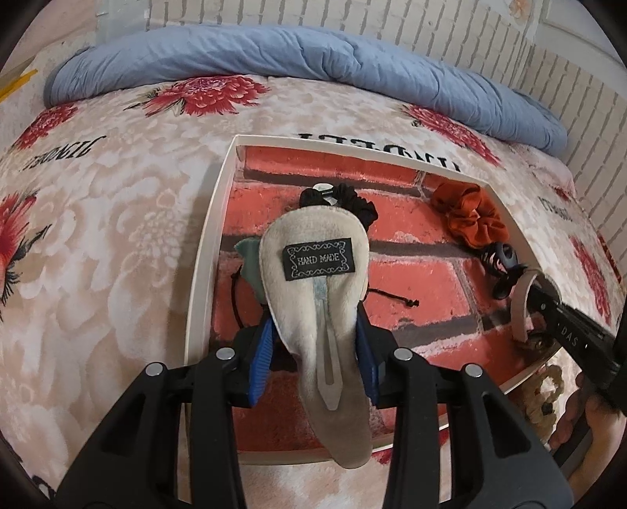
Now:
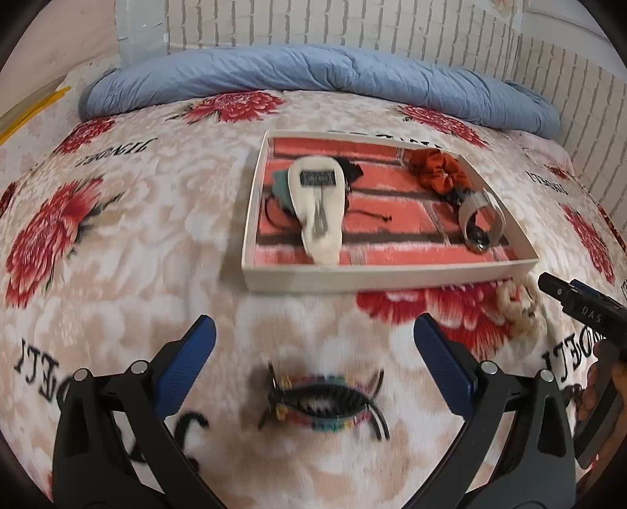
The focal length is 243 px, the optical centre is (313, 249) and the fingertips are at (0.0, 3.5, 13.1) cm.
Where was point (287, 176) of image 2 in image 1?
[258, 254]
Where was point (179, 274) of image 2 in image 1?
[108, 399]
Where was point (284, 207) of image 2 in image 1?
[261, 300]
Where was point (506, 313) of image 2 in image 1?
[530, 415]
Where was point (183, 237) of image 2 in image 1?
[105, 331]
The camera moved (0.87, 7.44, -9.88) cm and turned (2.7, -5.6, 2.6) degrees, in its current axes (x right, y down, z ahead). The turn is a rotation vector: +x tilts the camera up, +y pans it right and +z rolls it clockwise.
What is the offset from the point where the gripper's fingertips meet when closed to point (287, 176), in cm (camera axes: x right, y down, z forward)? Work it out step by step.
In image 1: (258, 254)
Lens distortion: small
With the camera's turn undone = (258, 254) rotated by (-2.7, 5.6, -2.6) degrees = (283, 267)
Parallax in y = 267 − 176 = 91 px
Pixels from centre = 267 − 249 = 18 px
Depth = (focal length × move down − pixels from centre × move ahead) / parallax = (243 × 7.44 − 18 × (-9.88)) / 91 = (1807.92 − (-177.84)) / 91 = 1985.76 / 91 = 21.8 cm
Right of the camera ≈ -2.5 cm
Down from the camera ≈ -6.8 cm
From the fingertips = (right, down, depth) − fingertips = (-2.5, -6.8, 21.8) − (0.0, 3.5, 13.1) = (-2.5, -10.3, 8.7) cm
If I closed now, would that point be between the fingertips? no
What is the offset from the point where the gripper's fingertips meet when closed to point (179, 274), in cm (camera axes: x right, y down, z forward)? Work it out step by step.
In image 1: (108, 399)
Lens distortion: too large to triangulate
Depth by eye ≈ 18.7 cm
Right of the camera ≈ -11.6 cm
Down from the camera ≈ 2.2 cm
From the fingertips = (right, down, depth) − fingertips = (-11.6, 2.2, 18.7) − (0.0, 3.5, 13.1) = (-11.6, -1.3, 5.6) cm
If I closed now, would that point be between the fingertips? no
